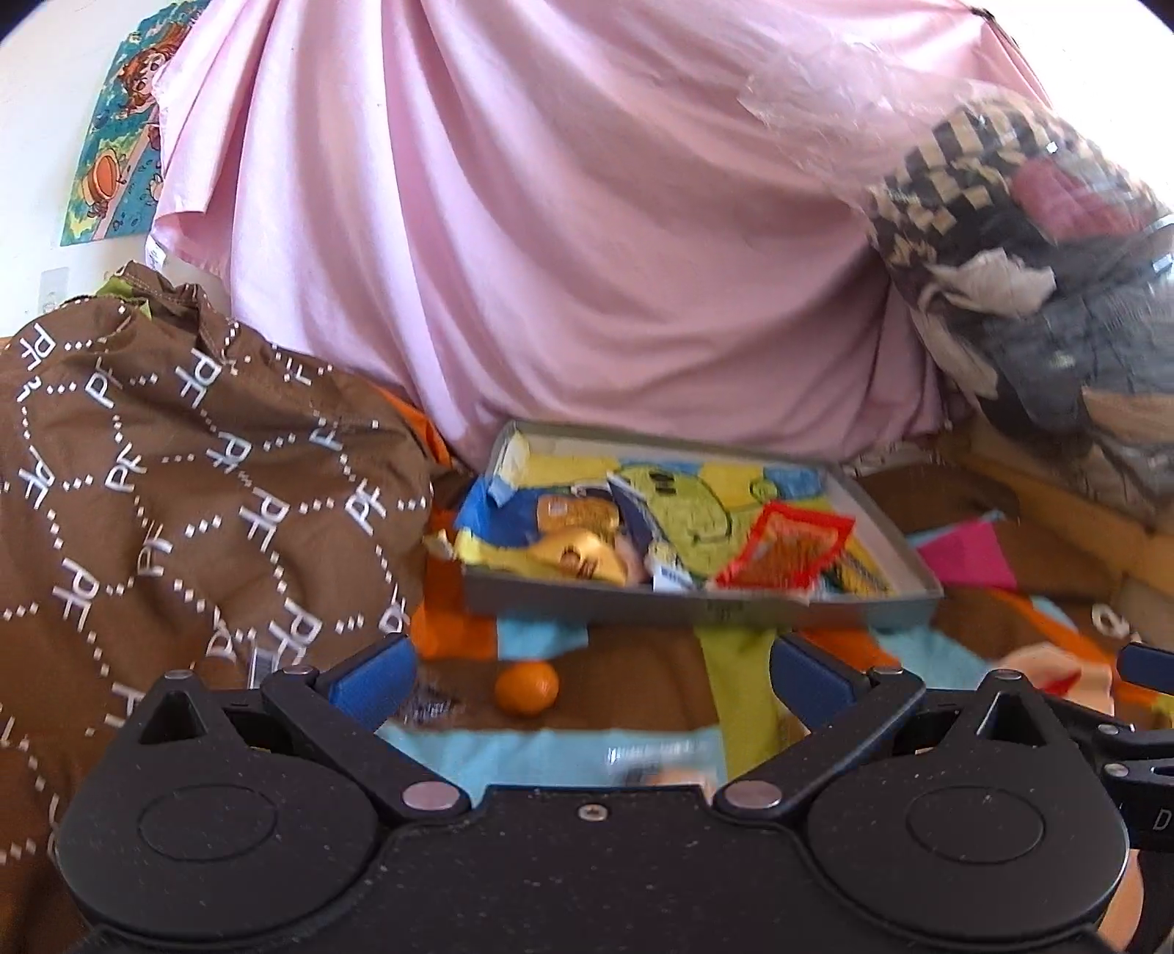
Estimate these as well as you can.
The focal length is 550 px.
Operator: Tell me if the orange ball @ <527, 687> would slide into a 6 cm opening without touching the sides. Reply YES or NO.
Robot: YES
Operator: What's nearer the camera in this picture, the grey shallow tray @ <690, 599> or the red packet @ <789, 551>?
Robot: The grey shallow tray
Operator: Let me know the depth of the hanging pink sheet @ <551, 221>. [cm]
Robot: 50.6 cm
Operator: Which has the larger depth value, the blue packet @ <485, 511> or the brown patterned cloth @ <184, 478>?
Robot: The blue packet
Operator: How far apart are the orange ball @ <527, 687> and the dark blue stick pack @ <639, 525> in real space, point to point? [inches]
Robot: 6.4 in
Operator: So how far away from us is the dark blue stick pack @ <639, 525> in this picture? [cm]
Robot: 41.1 cm
